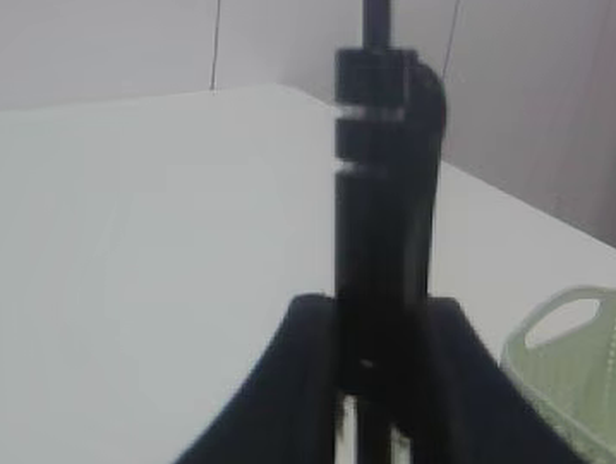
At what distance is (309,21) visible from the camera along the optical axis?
1.031m

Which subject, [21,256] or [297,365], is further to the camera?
[21,256]

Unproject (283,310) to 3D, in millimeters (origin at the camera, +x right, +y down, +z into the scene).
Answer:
(-16, 52, 583)

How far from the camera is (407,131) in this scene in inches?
4.27

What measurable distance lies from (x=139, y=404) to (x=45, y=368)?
62 mm

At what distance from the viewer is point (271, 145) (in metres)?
0.858

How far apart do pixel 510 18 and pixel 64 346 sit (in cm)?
96.4

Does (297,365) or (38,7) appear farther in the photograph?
(38,7)

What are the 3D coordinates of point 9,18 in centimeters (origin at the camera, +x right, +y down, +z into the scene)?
(-28.5, -20.5, 81.1)

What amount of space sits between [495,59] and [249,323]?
2.832 feet

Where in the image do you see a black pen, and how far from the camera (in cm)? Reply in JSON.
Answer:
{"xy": [385, 148], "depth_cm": 10.9}

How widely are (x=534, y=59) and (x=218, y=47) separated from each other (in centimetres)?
61.7

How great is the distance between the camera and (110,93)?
2.987ft

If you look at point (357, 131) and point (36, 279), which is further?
point (36, 279)

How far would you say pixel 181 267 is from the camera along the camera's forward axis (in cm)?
61.7

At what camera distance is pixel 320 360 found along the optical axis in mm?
101

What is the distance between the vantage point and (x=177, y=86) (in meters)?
0.957

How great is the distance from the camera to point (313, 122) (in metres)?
0.939
